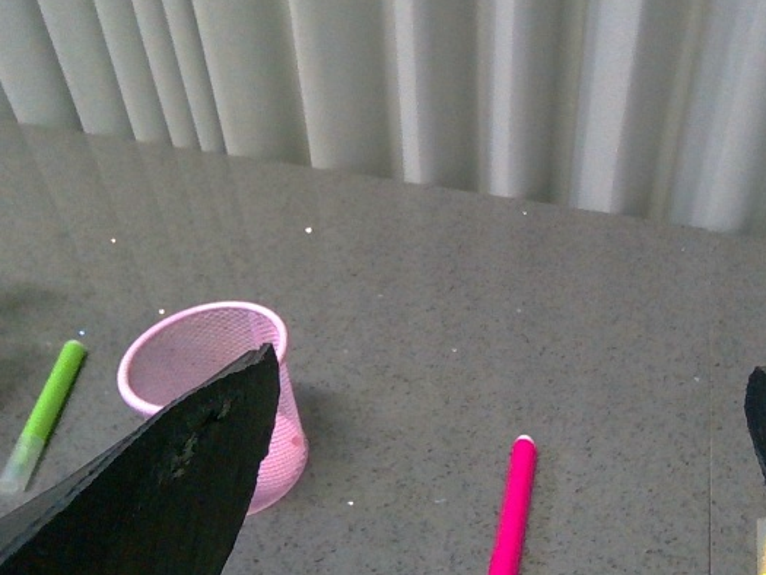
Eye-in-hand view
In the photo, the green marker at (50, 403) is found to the left of the gripper.
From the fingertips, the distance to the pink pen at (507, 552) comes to 0.263 m.
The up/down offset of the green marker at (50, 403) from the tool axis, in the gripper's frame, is 0.234 m down.
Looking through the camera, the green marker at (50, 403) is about 0.413 m away.
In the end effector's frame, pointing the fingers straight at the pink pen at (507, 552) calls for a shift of 0.014 m right and 0.236 m down.
